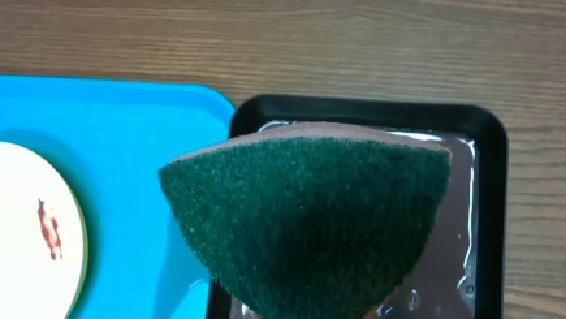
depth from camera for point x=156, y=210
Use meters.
0.336 m
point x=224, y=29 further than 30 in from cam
No
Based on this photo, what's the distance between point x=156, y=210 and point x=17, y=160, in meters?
0.127 m
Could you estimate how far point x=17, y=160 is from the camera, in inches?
14.1 in
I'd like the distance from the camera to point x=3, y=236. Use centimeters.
35.1 cm
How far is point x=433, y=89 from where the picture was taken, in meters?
0.323 m
